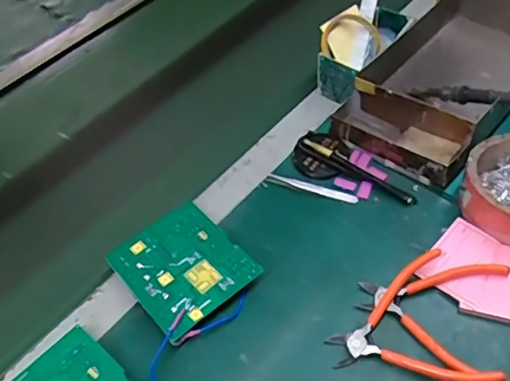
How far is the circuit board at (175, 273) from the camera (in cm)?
55.8
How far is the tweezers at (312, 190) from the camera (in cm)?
64.0
